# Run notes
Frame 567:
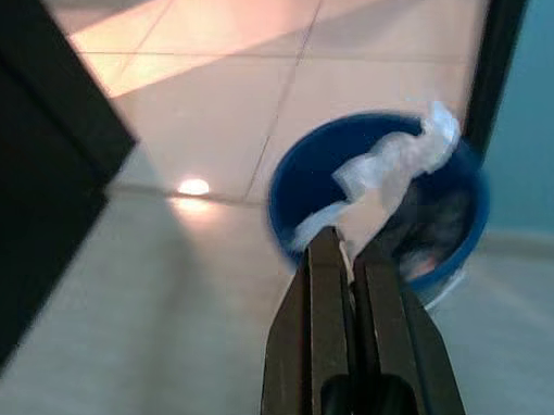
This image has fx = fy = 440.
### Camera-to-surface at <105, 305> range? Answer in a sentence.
Measured from the camera, the surface at <105, 305> is 87.5 centimeters away.

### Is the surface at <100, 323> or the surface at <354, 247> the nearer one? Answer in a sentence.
Between the surface at <100, 323> and the surface at <354, 247>, the one closer to the camera is the surface at <354, 247>.

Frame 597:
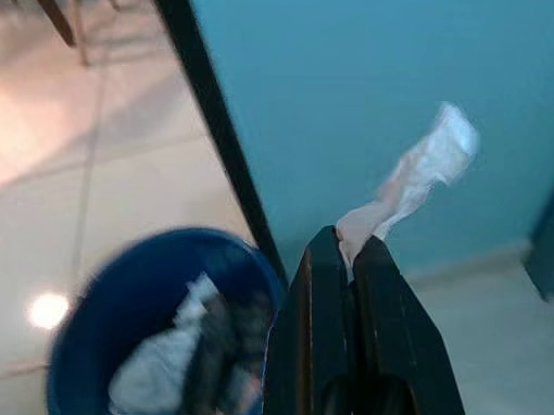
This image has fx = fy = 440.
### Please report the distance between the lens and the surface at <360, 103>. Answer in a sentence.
From where the picture was taken, the surface at <360, 103> is about 41.5 centimeters away.

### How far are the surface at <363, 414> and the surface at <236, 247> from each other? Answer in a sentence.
A straight line from the surface at <363, 414> to the surface at <236, 247> would be 51.6 centimeters long.

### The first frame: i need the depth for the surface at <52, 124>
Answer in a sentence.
The surface at <52, 124> has a depth from the camera of 85.6 centimeters.

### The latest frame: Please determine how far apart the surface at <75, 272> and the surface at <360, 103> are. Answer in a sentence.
The distance of the surface at <75, 272> from the surface at <360, 103> is about 75.9 centimeters.

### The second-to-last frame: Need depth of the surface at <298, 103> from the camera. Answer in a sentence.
The estimated depth of the surface at <298, 103> from the camera is 108.0 centimeters.

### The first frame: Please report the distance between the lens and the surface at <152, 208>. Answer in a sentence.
The surface at <152, 208> is at a depth of 98.2 centimeters.

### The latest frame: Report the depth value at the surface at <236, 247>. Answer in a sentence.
The camera sees the surface at <236, 247> at a depth of 58.0 centimeters.

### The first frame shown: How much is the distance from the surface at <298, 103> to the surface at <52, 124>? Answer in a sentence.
The actual distance between the surface at <298, 103> and the surface at <52, 124> is close to 54.1 centimeters.

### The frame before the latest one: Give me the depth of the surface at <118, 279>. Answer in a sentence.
The camera sees the surface at <118, 279> at a depth of 89.8 centimeters.

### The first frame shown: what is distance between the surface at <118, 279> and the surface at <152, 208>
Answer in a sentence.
Going straight from the surface at <118, 279> to the surface at <152, 208> covers 17.0 centimeters.

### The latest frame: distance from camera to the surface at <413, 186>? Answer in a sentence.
Seen from the camera, the surface at <413, 186> lies at a depth of 9.4 centimeters.

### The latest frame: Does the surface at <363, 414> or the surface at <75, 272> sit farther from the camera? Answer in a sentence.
When the surface at <363, 414> and the surface at <75, 272> are compared by camera distance, the farther is the surface at <75, 272>.

